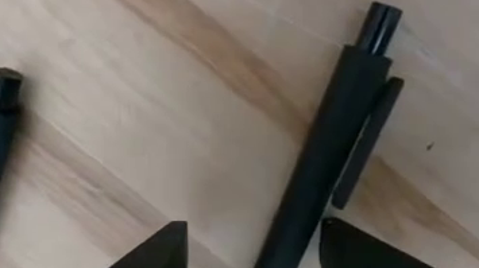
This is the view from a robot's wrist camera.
1. Which way is the black pen near 312,175 from the fingertips, left or right, and how far?
1.3 centimetres to the right
